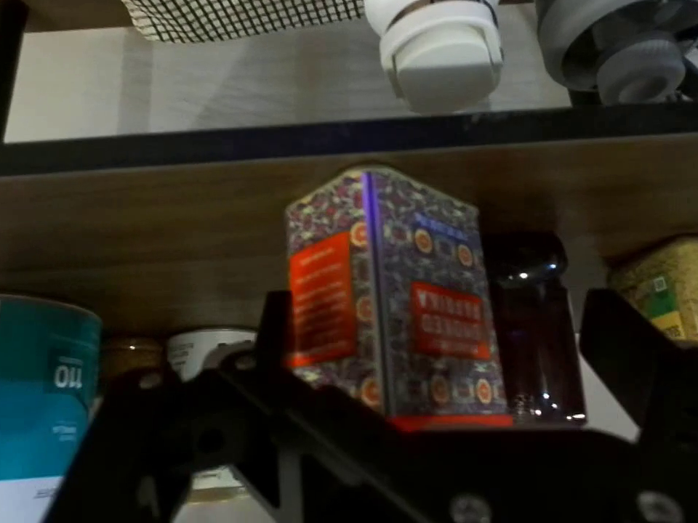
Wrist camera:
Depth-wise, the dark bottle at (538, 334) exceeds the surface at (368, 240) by 69 mm.
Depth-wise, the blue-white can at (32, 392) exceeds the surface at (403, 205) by 72 mm.
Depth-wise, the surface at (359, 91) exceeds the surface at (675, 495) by 637 mm.
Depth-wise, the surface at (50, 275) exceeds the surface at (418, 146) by 68 mm.
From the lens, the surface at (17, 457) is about 227 mm away.
